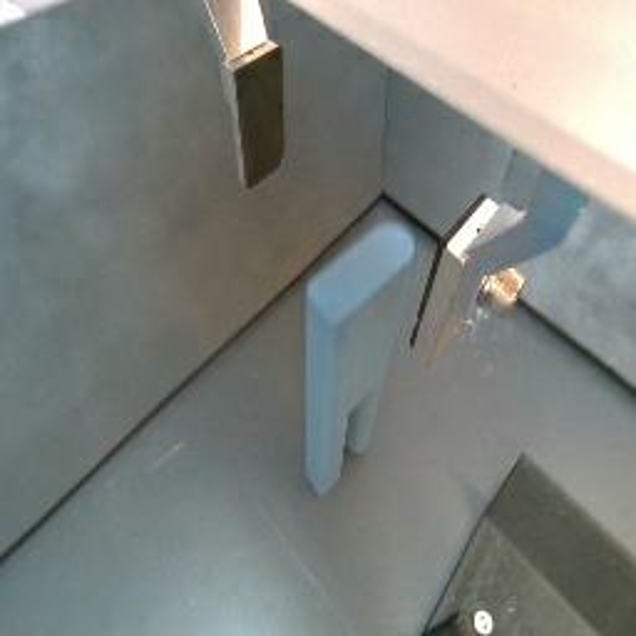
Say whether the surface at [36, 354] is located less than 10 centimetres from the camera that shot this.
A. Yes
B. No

B

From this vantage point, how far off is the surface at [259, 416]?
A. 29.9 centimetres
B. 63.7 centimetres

A

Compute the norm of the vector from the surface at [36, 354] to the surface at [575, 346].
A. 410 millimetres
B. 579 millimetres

A

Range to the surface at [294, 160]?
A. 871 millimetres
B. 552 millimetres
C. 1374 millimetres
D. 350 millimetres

D

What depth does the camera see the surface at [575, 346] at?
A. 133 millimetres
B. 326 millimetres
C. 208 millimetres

B

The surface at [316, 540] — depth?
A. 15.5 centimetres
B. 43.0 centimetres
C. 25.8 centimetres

C

